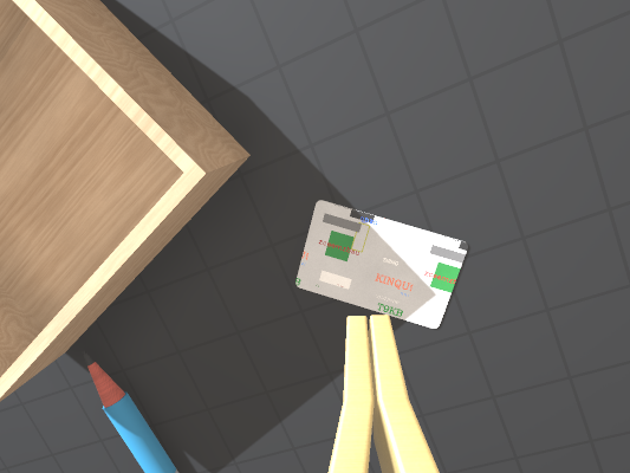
At what distance from the camera does the card at (380, 264) appear? I need it in mm. Number only.

294

What's the 3D distance the card at (380, 264) to the marker at (136, 433)? I need it in mm. Number only.

193

Roughly how far is the spot at pixel (189, 84) from the bin at (54, 168) in the actual scene? I need it in mm. Number only.

97

